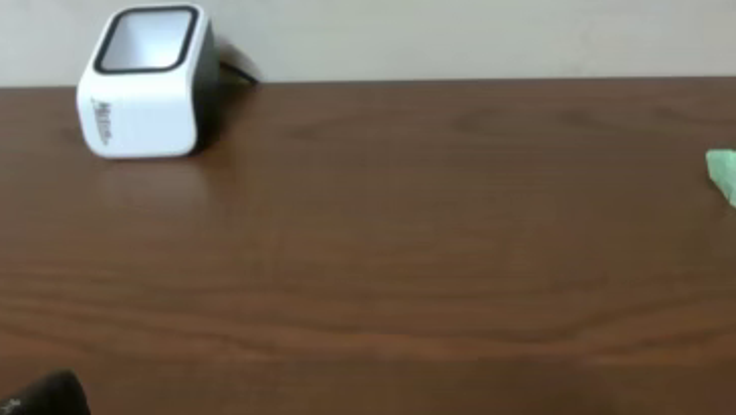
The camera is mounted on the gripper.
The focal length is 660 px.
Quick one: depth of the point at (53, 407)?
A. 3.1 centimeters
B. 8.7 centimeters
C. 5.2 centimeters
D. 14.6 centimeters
B

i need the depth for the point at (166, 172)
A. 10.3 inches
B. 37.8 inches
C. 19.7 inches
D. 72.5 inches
C

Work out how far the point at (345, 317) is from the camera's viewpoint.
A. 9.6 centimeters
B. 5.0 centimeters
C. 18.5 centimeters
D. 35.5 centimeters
D

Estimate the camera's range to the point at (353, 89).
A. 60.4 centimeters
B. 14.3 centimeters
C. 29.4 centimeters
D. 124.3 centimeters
A

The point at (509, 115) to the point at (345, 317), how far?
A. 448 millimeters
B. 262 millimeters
B

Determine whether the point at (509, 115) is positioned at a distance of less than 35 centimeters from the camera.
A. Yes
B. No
B

